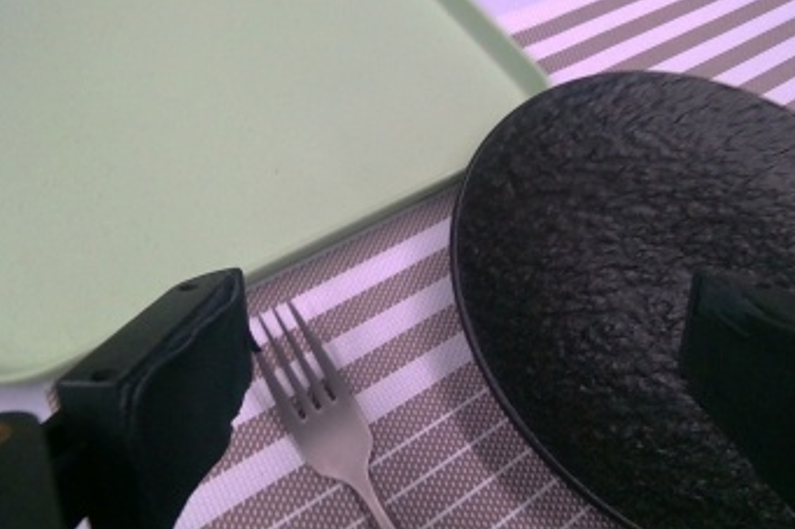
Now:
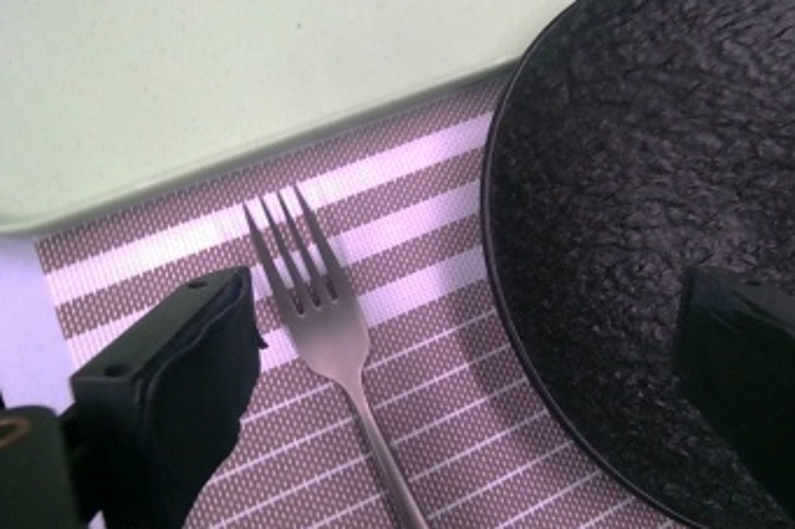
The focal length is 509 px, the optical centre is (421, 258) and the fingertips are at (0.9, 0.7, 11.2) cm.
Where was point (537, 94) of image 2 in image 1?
[486, 193]
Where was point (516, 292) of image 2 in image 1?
[500, 363]
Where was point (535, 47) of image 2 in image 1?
[477, 157]
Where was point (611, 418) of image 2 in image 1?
[616, 471]
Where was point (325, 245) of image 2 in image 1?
[320, 352]
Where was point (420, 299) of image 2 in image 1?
[414, 389]
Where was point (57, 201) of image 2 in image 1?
[67, 347]
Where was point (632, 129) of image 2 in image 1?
[576, 210]
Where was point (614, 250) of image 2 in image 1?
[583, 315]
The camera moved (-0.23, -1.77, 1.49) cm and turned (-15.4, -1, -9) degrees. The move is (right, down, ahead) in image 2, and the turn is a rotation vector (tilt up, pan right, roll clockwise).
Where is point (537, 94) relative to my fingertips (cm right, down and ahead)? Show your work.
Same point in image 1: (486, 193)
Lens distortion: small
With the camera's turn undone = (486, 193) rotated by (15.4, 1, 9) degrees = (521, 59)
Disparity in y = 59 - 94 = -35 px
Pixels from centre = 59 - 258 = -199 px
Depth = (focal length * move down - pixels from centre * move ahead) / disparity = (509 * (-1.77) - (-199) * 1.49) / (-35) = (-900.93 - (-296.51)) / (-35) = -604.42 / (-35) = 17.3 cm
Right of the camera = (x - centre x) * depth / focal length = (537 - 421) * 17.3 / 509 = 3.9 cm
Down from the camera = (y - centre y) * depth / focal length = (94 - 258) * 17.3 / 509 = -5.6 cm
From the fingertips = (right, down, depth) - fingertips = (3.9, -5.6, 17.3) - (0.9, 0.7, 11.2) = (3.0, -6.3, 6.1) cm
Is that point where the fingertips would close? no
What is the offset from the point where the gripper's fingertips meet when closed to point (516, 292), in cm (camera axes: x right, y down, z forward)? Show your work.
Same point in image 1: (500, 363)
Lens distortion: small
With the camera's turn undone = (500, 363) rotated by (15.4, 1, 9) degrees = (501, 237)
Disparity in y = 237 - 292 = -55 px
Pixels from centre = 237 - 258 = -21 px
Depth = (focal length * move down - pixels from centre * move ahead) / disparity = (509 * (-1.77) - (-21) * 1.49) / (-55) = (-900.93 - (-31.29)) / (-55) = -869.64 / (-55) = 15.8 cm
Right of the camera = (x - centre x) * depth / focal length = (516 - 421) * 15.8 / 509 = 2.9 cm
Down from the camera = (y - centre y) * depth / focal length = (292 - 258) * 15.8 / 509 = 1.1 cm
From the fingertips = (right, down, depth) - fingertips = (2.9, 1.1, 15.8) - (0.9, 0.7, 11.2) = (2.0, 0.4, 4.6) cm
Is that point where the fingertips would close? no
